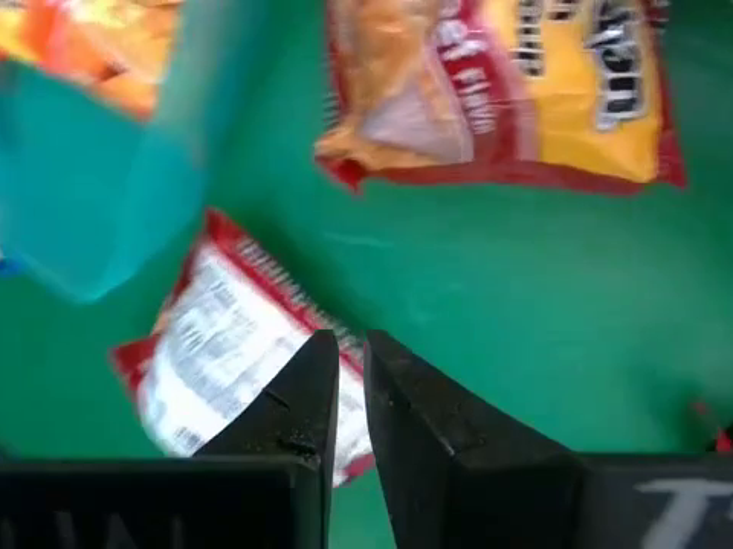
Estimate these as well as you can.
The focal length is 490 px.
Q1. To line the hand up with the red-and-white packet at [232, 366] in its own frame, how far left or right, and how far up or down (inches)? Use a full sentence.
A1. Aligning the claw with the red-and-white packet at [232, 366] in the tool frame takes 1.7 inches left and 2.0 inches down.

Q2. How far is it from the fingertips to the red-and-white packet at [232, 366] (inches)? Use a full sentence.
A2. The gap from the gripper tips to the red-and-white packet at [232, 366] is around 4.0 inches.

